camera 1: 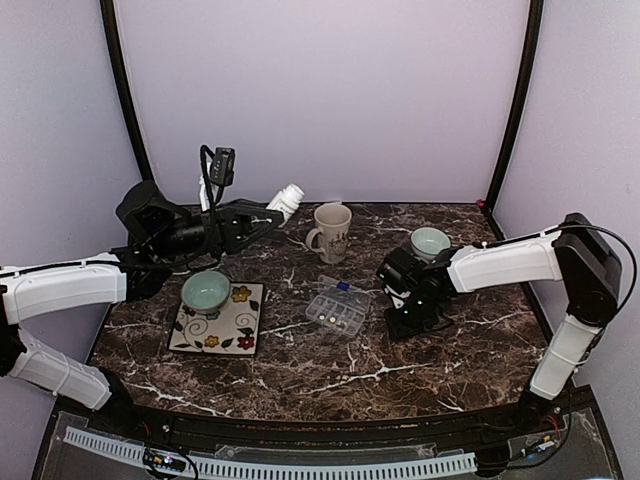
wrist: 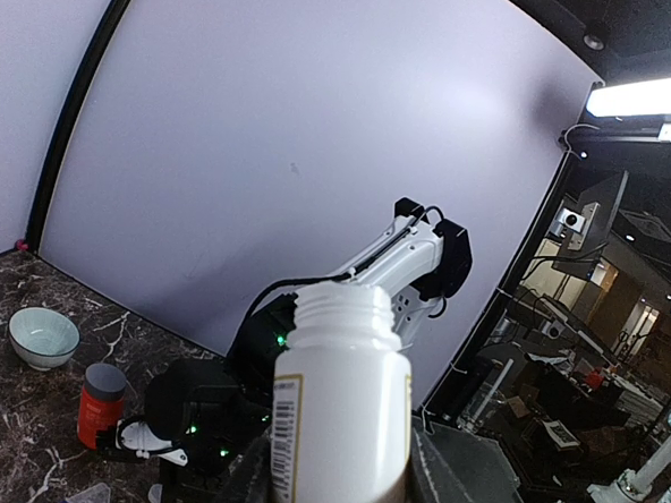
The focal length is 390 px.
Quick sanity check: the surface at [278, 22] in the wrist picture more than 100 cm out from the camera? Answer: Nope
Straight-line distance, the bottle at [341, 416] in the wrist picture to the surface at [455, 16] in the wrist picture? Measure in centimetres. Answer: It's about 81.3 cm.
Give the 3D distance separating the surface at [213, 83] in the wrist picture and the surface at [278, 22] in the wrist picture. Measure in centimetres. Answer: ~17.4 cm
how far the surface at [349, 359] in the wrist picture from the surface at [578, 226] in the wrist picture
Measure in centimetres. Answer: Around 85.4 cm.
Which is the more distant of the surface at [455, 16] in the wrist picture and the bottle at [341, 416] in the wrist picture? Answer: The surface at [455, 16] in the wrist picture is further away.
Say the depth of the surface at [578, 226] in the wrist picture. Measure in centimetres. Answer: Looks like 74.5 cm.
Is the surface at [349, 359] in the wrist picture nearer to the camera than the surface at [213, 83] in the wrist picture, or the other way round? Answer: The surface at [349, 359] in the wrist picture is the nearer one.
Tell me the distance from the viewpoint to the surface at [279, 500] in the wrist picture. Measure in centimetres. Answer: The camera is 7.3 cm from the surface at [279, 500] in the wrist picture.
